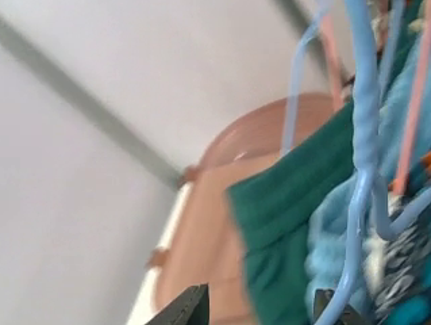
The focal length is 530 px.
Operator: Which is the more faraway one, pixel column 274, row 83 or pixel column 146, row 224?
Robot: pixel column 146, row 224
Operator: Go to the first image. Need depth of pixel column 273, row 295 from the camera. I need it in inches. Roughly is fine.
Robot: Pixel column 273, row 295 sits about 14 inches away.
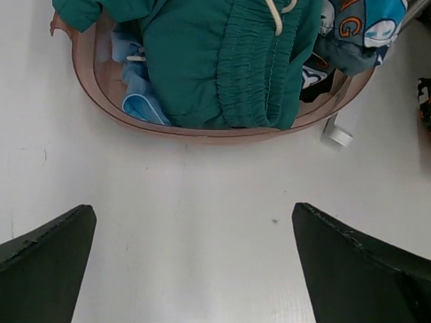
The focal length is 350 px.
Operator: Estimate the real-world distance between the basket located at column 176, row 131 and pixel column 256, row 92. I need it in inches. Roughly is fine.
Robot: Estimated: 3 inches.
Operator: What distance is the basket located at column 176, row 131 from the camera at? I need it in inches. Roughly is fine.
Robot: Its depth is about 13 inches.
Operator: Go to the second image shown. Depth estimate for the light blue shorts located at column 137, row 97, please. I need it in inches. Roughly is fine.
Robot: Roughly 13 inches from the viewpoint.
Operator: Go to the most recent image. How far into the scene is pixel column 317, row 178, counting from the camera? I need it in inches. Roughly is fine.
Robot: 18 inches or so.
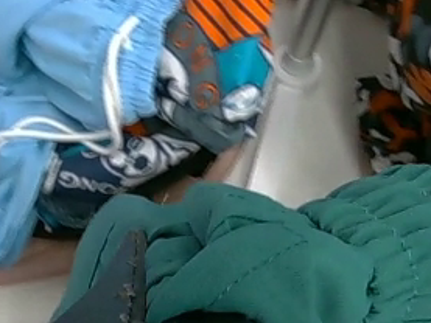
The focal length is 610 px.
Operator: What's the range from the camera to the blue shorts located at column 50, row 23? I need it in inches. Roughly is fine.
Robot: Approximately 18 inches.
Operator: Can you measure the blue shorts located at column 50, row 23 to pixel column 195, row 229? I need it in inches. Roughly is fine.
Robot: Somewhere around 15 inches.
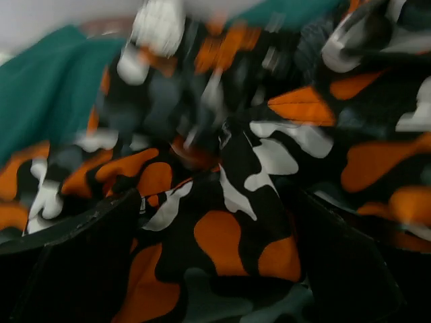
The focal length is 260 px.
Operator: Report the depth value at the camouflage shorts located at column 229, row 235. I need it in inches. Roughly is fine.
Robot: Roughly 5 inches from the viewpoint.
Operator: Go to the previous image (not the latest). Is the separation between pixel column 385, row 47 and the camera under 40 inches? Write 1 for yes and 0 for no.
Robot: 1
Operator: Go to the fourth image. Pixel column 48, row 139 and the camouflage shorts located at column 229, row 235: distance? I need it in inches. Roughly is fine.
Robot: Estimated: 8 inches.
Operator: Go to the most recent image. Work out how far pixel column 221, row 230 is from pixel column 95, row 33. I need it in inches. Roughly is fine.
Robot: I get 12 inches.
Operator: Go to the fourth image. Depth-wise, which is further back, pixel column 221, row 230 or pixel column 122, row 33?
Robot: That would be pixel column 122, row 33.
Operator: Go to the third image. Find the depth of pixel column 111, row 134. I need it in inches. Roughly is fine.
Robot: Around 19 inches.
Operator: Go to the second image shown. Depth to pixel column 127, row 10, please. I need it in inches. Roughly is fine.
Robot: 13 inches from the camera.
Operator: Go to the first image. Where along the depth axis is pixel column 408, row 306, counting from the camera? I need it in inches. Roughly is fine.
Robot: Close to 11 inches.
